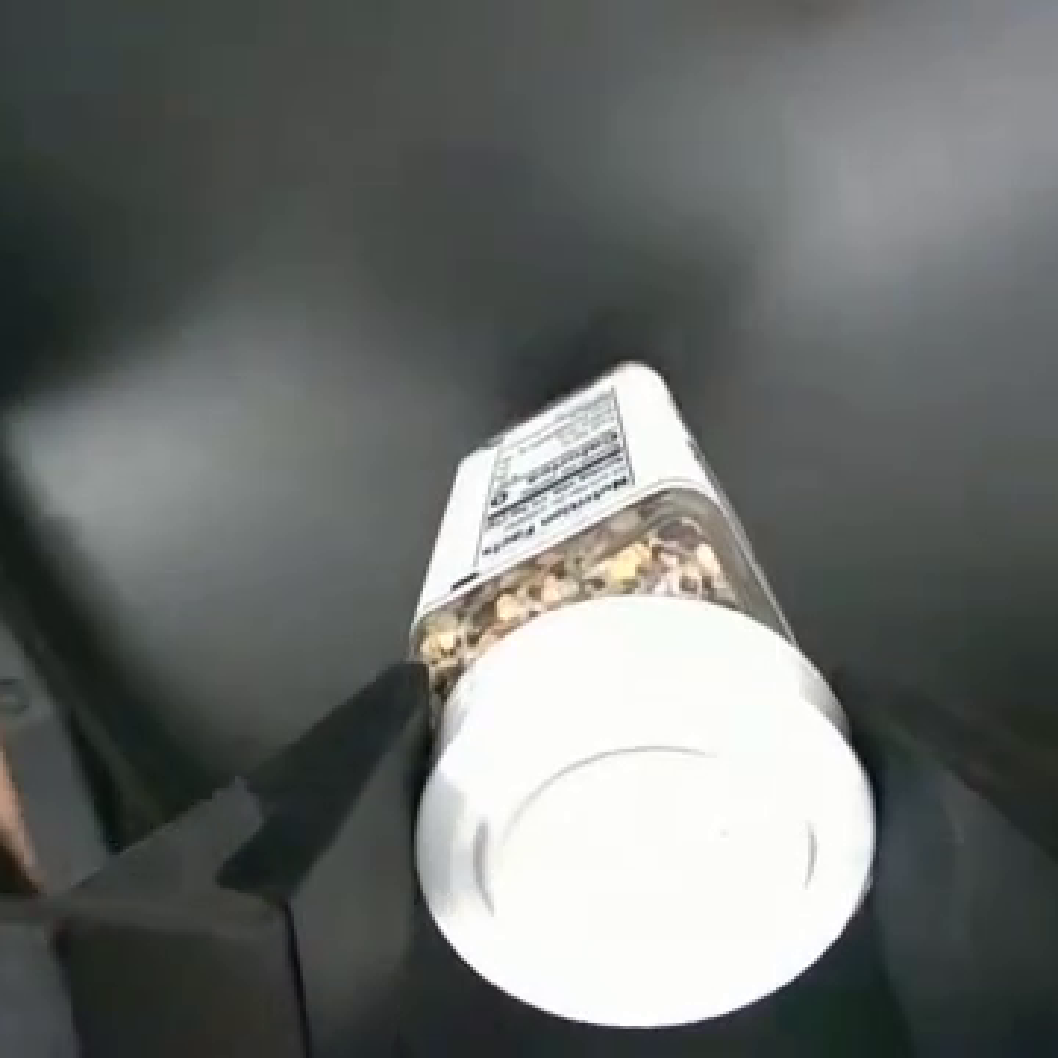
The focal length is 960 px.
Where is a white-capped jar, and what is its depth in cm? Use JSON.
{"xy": [648, 812], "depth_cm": 8.4}
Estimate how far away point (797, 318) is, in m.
0.223
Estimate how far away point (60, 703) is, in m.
0.235
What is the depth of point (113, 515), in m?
0.235
